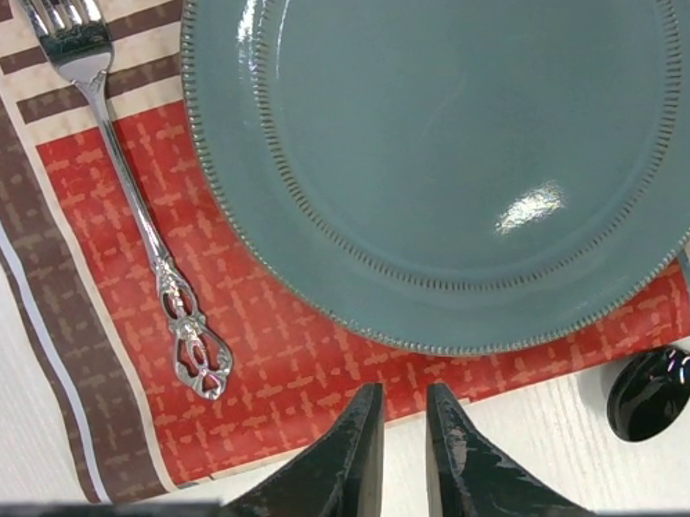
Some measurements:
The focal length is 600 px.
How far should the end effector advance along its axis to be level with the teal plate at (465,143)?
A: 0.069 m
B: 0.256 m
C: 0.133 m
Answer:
C: 0.133 m
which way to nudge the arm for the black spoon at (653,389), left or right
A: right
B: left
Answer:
A: right
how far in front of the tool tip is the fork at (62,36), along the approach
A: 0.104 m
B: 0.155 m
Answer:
B: 0.155 m
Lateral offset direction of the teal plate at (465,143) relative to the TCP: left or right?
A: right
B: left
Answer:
A: right
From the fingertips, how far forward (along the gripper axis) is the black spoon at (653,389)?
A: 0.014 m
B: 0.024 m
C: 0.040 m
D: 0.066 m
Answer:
D: 0.066 m
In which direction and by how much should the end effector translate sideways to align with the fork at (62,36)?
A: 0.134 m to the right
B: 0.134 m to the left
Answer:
B: 0.134 m to the left
